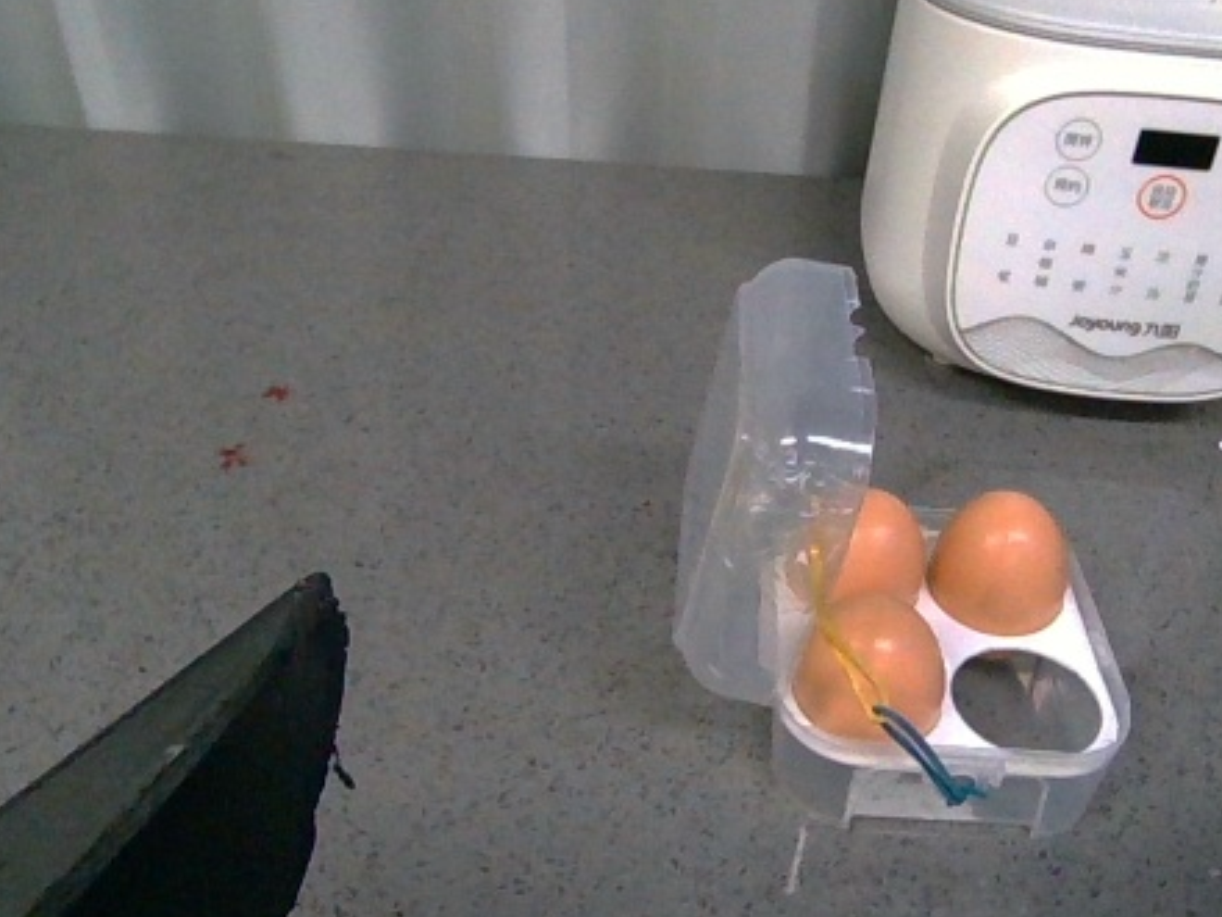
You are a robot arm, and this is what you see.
Give me the width of the orange-brown egg at (1003, 548), please.
Answer:
Close to 1.6in.
Distance of the box from the lens?
Answer:
That's 12.2in.
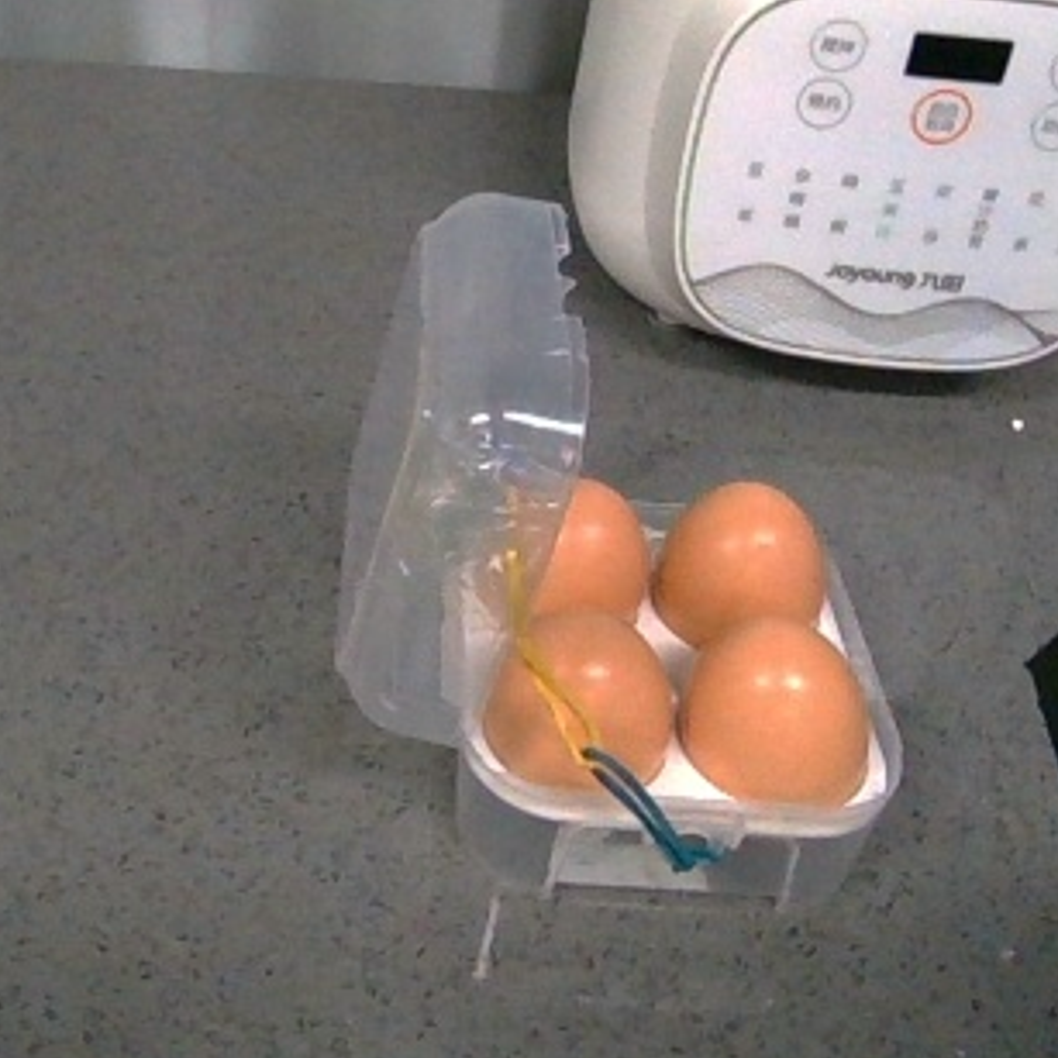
Distance of the orange-brown egg at (770, 725) from the lens?
Answer:
That's 11.4in.
